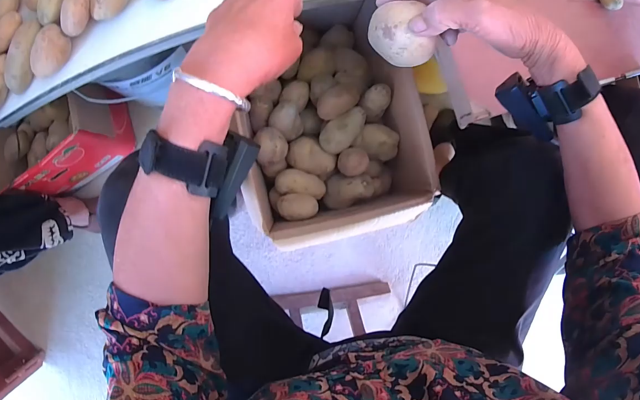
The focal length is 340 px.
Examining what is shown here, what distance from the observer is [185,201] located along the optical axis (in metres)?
0.207

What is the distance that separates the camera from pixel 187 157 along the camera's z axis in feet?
0.646

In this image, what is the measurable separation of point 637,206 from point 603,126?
8.2cm

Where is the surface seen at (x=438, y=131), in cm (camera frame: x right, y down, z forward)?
(25.9, -15.0, 70.1)

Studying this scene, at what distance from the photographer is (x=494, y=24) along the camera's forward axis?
0.194 m

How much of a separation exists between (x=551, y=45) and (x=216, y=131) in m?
0.251

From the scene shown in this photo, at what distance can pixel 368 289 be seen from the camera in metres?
0.729

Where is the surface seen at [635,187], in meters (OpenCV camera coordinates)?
(0.267, -0.001, 0.196)

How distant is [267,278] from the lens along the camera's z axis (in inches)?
28.87

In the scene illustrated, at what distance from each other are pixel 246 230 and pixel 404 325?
1.364 feet

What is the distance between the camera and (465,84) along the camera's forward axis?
1.096 feet

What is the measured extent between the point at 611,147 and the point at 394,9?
0.715 feet

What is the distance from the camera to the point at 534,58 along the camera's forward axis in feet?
0.691

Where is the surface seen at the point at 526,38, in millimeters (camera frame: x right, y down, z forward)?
(151, -119, 197)

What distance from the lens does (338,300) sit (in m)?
0.720

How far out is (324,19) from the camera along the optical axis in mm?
643

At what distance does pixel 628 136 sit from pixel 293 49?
504 mm
